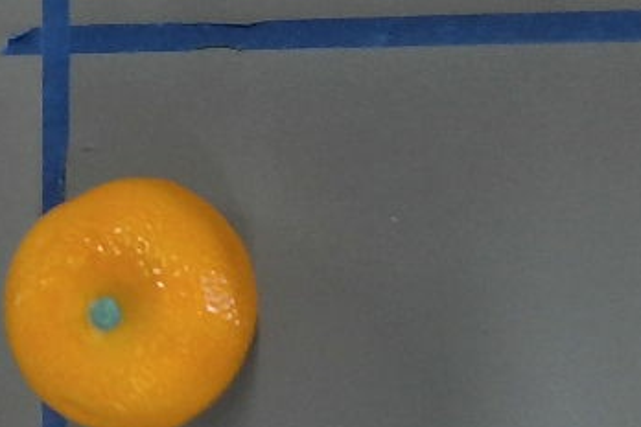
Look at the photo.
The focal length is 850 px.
Query: How wide does the hand have to open to take the orange located at column 131, row 288? A rough figure will do.
Result: From the image, the width of the orange located at column 131, row 288 is estimated at 7 centimeters.
Query: What depth does the camera see the orange located at column 131, row 288 at? A rough figure will do.
Result: Looking through the camera, the orange located at column 131, row 288 is about 24 centimeters away.
